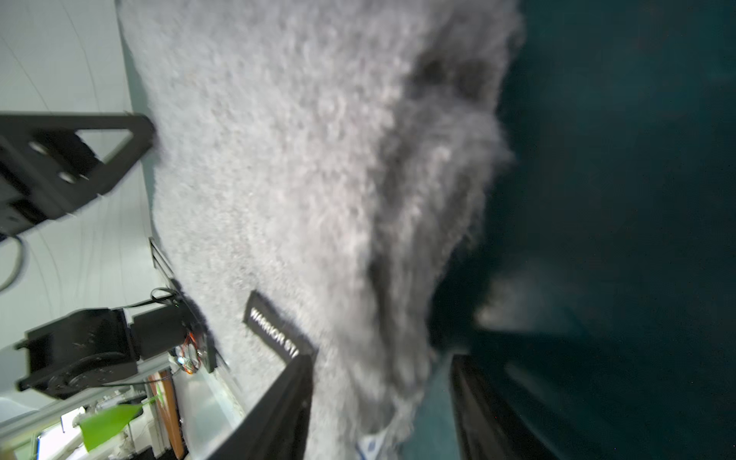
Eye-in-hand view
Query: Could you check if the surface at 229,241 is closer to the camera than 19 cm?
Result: yes
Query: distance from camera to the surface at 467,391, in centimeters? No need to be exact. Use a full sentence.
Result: The camera is separated from the surface at 467,391 by 8 cm.
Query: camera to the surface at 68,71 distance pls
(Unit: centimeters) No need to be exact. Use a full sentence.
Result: The surface at 68,71 appears at a camera distance of 43 cm.
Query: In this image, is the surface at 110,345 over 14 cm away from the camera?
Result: yes
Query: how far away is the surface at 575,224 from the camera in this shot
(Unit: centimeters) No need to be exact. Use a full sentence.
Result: The distance between the lens and the surface at 575,224 is 7 cm.
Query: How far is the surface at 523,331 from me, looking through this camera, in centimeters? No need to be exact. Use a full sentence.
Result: Seen from the camera, the surface at 523,331 lies at a depth of 8 cm.
